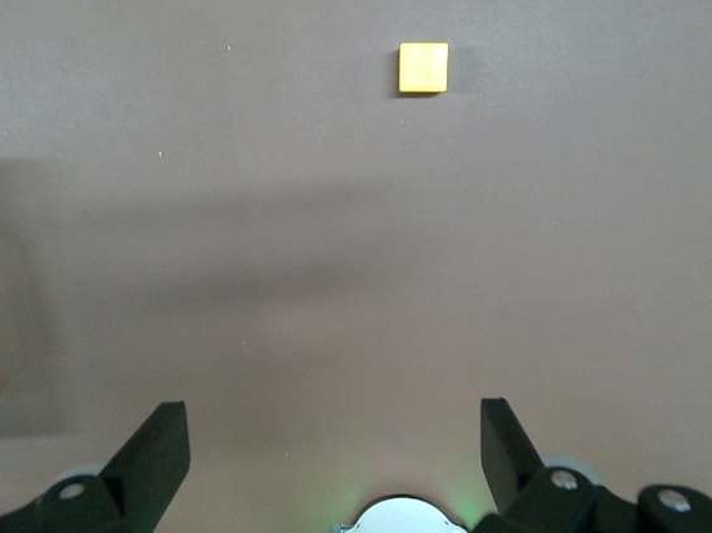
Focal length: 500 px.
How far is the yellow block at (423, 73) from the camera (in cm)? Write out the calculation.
Physical span ≈ 5.1 cm
Endpoints: (423, 43), (423, 92)
Span in pixels = 92 − 43 = 49 px
Distance from the camera = focal length × physical span ÷ span in pixels = 500 × 5.1 ÷ 49 = 52.0 cm
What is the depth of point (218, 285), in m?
0.65
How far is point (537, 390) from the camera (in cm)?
66.2
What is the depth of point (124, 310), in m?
0.67
